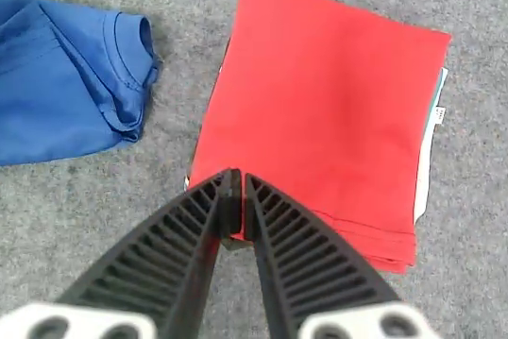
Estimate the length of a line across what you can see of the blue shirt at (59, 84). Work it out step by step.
Real size ≈ 10.8 cm
Edge pixels: (59, 3), (59, 158)
Size in pixels = 158 - 3 = 155 px
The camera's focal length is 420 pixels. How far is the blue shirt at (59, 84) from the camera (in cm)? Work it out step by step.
Depth = focal length * real size / size in pixels = 420 * 10.8 / 155 = 29.3 cm
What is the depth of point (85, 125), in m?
0.289
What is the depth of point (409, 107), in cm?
28.2
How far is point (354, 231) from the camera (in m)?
0.275
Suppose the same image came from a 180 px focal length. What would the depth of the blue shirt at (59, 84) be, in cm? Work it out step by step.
Depth = focal length * real size / size in pixels = 180 * 10.8 / 155 = 12.5 cm
